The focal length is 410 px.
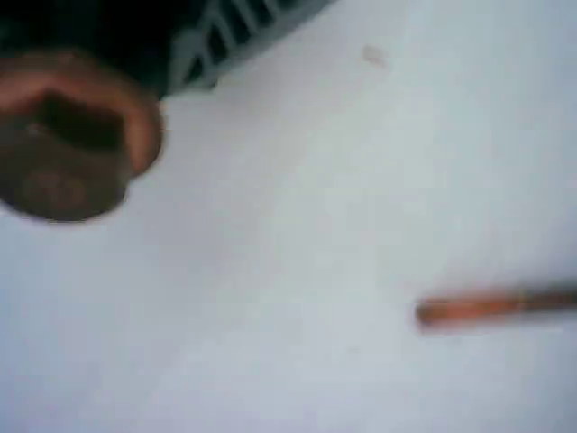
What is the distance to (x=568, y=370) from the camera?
19.9cm

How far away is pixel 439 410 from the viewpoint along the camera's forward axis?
0.196 metres

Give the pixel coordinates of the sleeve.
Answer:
(68,135)

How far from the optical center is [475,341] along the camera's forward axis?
21.1cm

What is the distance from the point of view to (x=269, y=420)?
201mm

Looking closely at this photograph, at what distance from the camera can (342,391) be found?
206mm

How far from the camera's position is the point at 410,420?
195mm

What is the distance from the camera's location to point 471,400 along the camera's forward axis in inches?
7.74

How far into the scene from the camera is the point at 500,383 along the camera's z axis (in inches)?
7.85

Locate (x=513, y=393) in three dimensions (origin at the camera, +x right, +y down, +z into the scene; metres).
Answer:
(0.110, 0.088, 0.197)

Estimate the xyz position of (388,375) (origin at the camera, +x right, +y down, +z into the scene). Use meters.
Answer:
(0.053, 0.084, 0.208)

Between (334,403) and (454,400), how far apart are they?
0.058 meters
